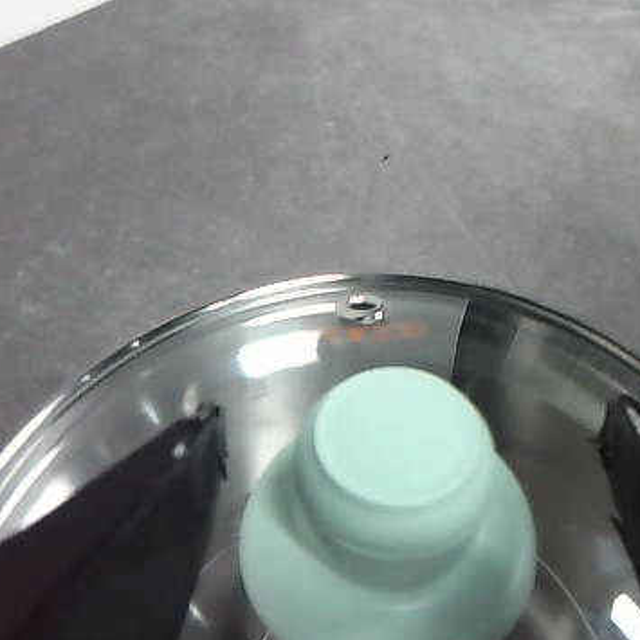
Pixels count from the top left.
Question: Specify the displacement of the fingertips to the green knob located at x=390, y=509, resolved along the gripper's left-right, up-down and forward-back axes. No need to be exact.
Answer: Left by 0 centimeters / down by 1 centimeter / back by 1 centimeter

